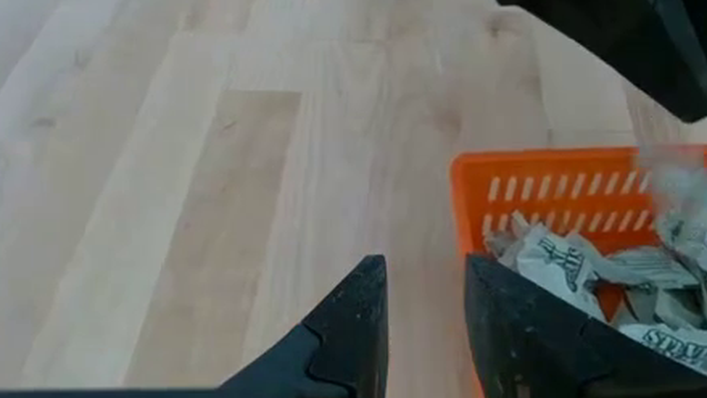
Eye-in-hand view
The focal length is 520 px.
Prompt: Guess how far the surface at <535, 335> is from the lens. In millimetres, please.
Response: 70 millimetres

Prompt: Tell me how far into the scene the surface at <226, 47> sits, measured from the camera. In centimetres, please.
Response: 33.4 centimetres

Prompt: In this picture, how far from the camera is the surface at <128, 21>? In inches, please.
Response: 14.0 inches

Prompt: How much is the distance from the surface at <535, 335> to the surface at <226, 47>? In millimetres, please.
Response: 307 millimetres

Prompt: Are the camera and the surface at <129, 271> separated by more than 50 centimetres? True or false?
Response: false

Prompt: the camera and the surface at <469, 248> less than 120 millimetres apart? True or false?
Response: false

